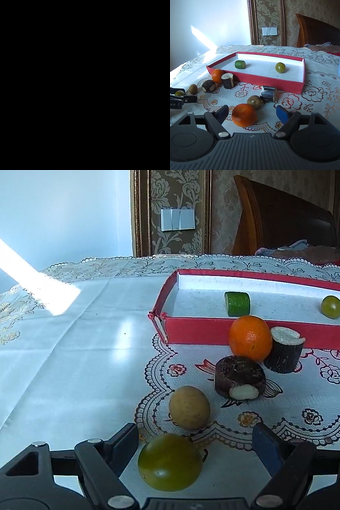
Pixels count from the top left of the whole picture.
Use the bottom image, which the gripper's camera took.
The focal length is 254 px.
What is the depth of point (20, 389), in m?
0.195
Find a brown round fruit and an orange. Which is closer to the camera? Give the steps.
Brown round fruit: at (188, 407), depth ≈ 16.3 cm
Orange: at (249, 338), depth ≈ 20.6 cm
Comparison: 16.3 < 20.6
Closer to the camera: brown round fruit
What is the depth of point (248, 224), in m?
1.116
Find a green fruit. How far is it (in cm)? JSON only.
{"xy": [169, 461], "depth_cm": 11.8}
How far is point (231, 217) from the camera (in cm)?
114.1
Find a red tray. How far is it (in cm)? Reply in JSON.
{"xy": [331, 335], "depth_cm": 24.6}
